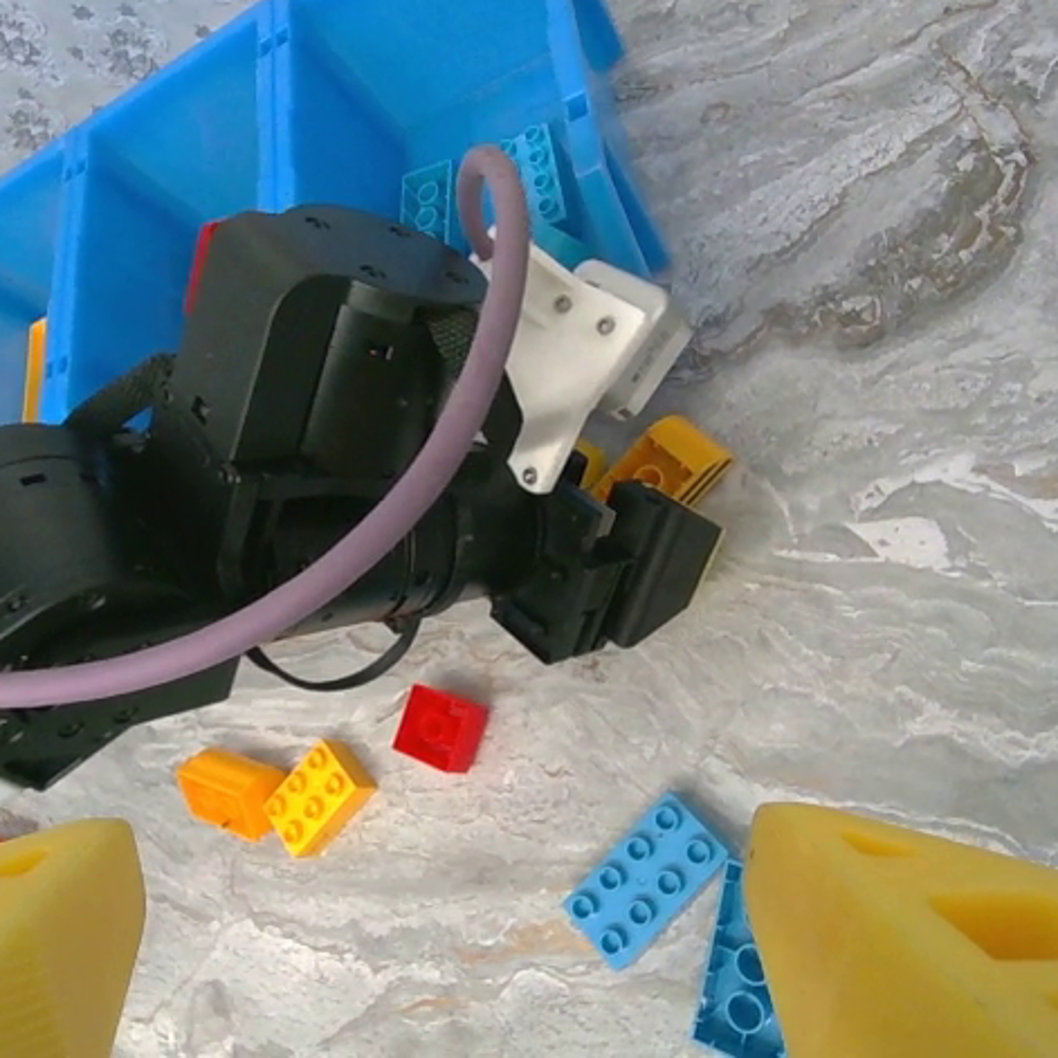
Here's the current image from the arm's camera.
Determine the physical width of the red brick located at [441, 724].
Somewhere near 38 millimetres.

